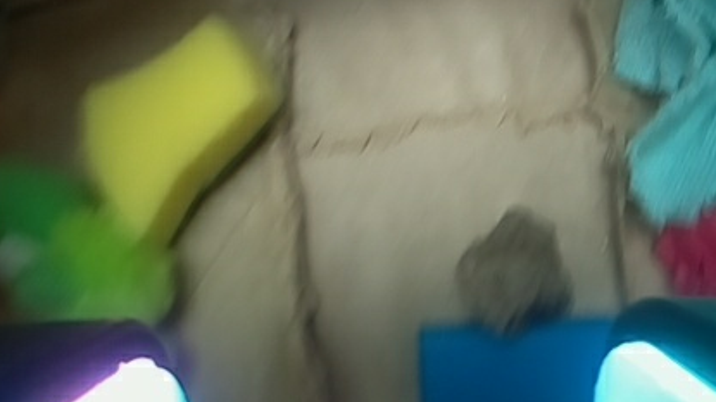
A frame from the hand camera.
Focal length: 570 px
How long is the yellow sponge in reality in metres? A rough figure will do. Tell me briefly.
around 0.06 m

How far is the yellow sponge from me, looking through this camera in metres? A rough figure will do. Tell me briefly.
It's roughly 0.16 m from the lens.

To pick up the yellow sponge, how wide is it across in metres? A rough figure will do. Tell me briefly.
Probably around 0.04 m.

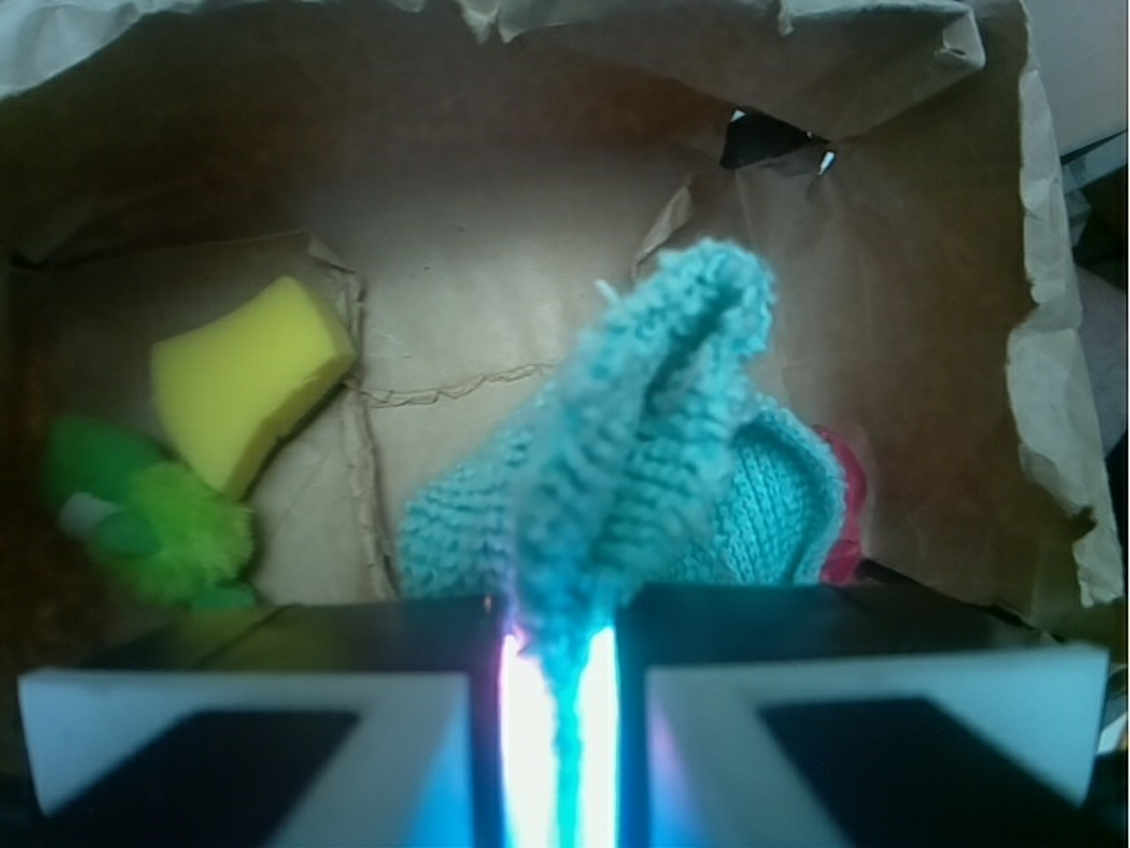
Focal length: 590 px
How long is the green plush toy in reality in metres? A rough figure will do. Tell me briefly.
around 0.07 m

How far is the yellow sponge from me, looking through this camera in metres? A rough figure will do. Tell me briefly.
It's roughly 0.16 m from the lens.

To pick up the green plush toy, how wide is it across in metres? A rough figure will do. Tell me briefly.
Probably around 0.03 m.

